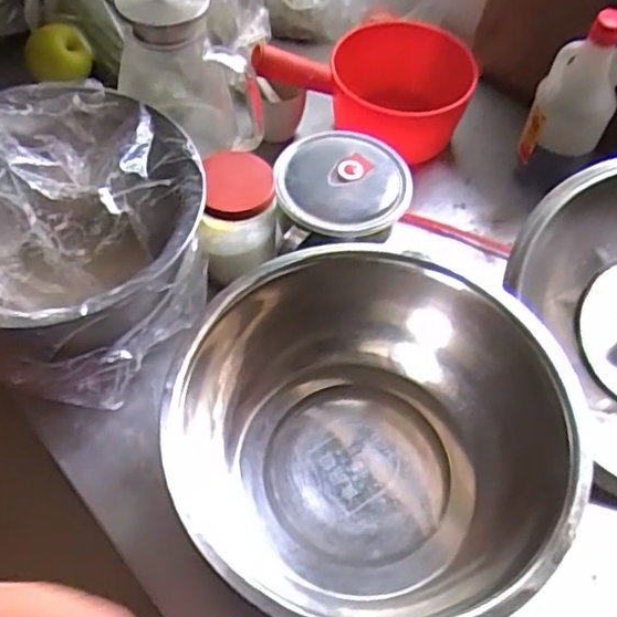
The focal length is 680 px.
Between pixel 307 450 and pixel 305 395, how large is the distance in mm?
65

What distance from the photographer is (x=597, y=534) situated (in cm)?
62.7

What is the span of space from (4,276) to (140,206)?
0.494ft

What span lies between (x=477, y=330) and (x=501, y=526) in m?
0.175

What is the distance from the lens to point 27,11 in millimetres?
895

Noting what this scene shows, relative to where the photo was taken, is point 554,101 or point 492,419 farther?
point 554,101

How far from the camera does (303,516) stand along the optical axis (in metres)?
0.625

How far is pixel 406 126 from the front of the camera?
825mm

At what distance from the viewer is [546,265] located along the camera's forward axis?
694 millimetres

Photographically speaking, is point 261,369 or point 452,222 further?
point 452,222

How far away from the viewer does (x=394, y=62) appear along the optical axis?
857mm

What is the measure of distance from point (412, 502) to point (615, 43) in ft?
1.662

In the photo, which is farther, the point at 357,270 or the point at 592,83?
the point at 592,83

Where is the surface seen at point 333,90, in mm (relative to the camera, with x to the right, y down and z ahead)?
(30, -267, 828)

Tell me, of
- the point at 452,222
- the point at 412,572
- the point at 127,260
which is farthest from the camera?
the point at 452,222

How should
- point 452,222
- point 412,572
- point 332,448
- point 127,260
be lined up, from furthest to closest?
point 452,222
point 127,260
point 332,448
point 412,572

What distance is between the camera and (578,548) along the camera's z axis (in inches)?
24.20

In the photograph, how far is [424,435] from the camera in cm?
66.3

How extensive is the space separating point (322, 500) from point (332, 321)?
0.164 meters

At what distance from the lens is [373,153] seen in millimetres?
747

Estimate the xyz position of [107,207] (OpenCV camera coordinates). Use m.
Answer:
(-0.189, -0.096, 0.643)

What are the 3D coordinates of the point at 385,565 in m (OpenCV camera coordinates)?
(0.067, 0.223, 0.603)

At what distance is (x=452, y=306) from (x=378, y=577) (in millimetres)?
249
